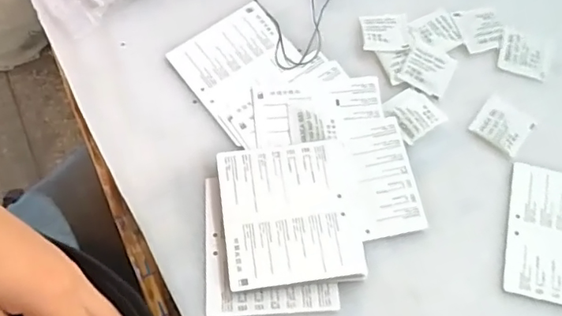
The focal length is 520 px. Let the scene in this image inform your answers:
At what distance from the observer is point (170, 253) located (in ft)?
1.200

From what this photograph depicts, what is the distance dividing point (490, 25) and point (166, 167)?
30.0cm

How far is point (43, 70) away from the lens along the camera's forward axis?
129.2cm

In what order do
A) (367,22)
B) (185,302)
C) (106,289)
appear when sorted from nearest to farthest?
(106,289) → (185,302) → (367,22)

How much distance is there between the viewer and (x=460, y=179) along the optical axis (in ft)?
1.306

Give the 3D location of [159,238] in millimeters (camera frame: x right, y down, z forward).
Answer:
(-86, 57, 369)

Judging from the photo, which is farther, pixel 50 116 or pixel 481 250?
pixel 50 116

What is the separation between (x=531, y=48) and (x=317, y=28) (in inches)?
7.24

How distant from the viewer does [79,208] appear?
0.445m

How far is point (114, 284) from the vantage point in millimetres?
287

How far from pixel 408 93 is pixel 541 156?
11.5 cm

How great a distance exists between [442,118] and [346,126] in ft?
0.257

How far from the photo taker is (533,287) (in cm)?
37.1

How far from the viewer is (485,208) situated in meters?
0.392

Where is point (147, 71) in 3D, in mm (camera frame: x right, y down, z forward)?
(-108, -70, 421)

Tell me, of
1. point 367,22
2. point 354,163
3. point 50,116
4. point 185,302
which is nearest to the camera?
point 185,302

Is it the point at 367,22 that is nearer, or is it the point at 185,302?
the point at 185,302

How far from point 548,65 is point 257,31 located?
0.250 m

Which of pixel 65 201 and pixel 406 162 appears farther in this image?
pixel 65 201

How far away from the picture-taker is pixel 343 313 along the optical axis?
0.354 meters

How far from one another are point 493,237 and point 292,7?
0.820 ft

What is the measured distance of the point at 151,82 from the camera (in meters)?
0.418

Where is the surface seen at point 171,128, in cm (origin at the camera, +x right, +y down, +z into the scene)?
(-8.5, -2.3, 40.7)
